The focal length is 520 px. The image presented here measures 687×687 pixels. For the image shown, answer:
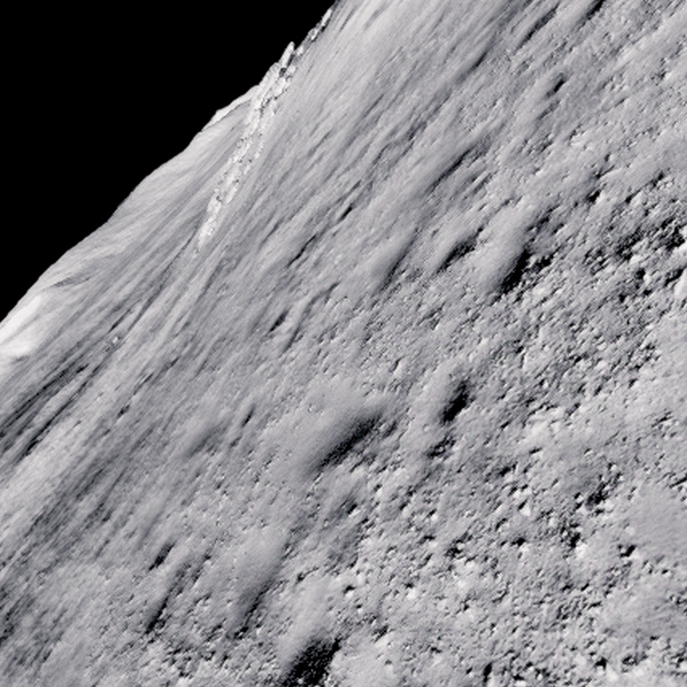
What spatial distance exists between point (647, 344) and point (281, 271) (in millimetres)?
8048

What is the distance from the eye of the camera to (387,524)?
4270 millimetres

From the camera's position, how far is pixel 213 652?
5.10m

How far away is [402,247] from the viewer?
6880 millimetres

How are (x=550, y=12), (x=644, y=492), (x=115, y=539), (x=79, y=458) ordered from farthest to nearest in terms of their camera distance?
(x=79, y=458) > (x=115, y=539) > (x=550, y=12) > (x=644, y=492)

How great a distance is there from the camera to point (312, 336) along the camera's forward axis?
758 centimetres

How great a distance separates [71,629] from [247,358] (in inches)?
215

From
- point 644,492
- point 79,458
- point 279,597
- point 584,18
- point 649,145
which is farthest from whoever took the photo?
point 79,458

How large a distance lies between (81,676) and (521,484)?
718 centimetres

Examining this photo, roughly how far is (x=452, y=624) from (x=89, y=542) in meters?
9.80

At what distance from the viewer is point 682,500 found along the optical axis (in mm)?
2809

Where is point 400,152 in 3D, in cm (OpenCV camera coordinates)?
(95, -332, 896)

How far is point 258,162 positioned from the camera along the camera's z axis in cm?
2008

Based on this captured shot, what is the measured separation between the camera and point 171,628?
5.98m

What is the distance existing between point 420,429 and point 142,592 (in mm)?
5141

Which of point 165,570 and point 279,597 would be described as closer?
point 279,597

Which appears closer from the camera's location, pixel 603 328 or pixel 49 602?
pixel 603 328

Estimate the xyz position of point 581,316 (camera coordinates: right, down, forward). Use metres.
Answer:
(1.72, -0.20, 3.96)

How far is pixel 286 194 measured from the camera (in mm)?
14001

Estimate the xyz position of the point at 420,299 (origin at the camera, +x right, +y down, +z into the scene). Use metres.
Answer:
(0.82, -0.50, 5.82)

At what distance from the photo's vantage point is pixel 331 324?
7.27 metres

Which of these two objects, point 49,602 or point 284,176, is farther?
point 284,176

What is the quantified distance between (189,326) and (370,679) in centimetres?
1278
